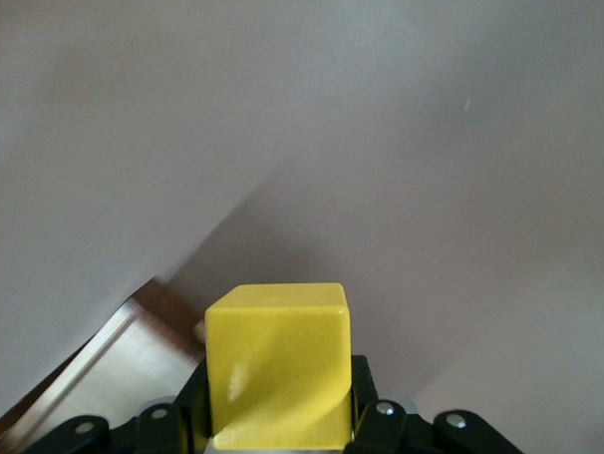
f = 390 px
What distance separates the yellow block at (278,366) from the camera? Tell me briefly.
13.0 centimeters, roughly.
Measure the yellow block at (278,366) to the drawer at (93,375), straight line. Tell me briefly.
Around 32.4 centimeters, point to point.
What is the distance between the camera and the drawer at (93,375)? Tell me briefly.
Roughly 37.1 centimeters.
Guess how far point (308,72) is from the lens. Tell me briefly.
The camera is 45.1 centimeters from point (308,72).
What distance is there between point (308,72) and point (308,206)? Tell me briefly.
~15.6 centimeters
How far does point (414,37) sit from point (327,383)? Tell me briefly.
Approximately 44.0 centimeters.
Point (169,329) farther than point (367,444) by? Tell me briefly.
The gap is 22.6 centimeters.
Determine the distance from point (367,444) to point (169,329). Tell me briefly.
They're about 26.0 centimeters apart.
